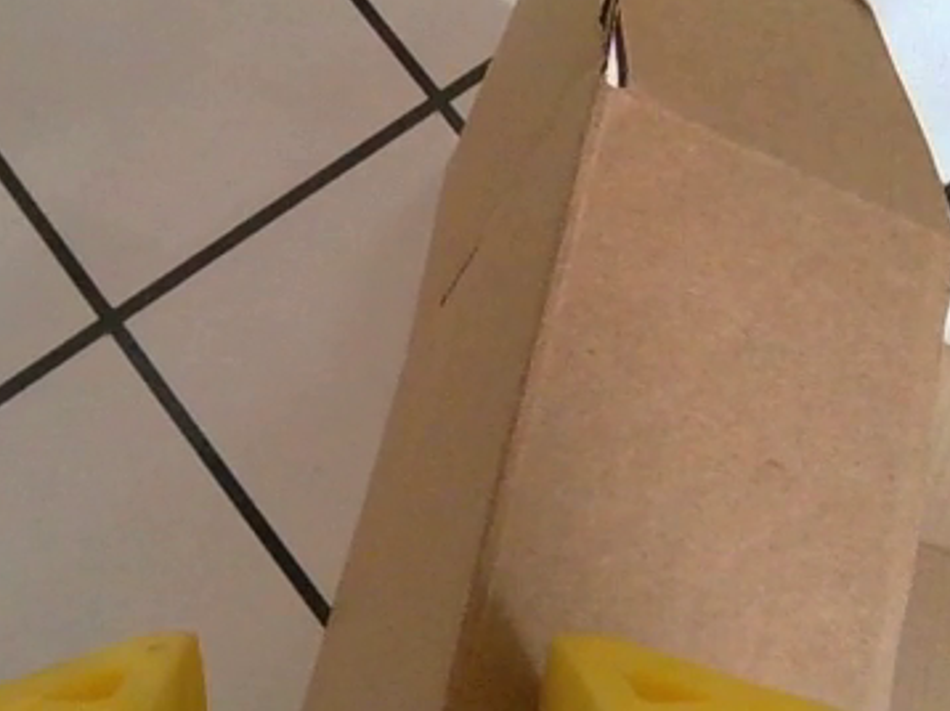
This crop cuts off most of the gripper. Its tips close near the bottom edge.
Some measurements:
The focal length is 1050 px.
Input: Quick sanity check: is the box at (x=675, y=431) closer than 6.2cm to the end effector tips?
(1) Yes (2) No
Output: 1
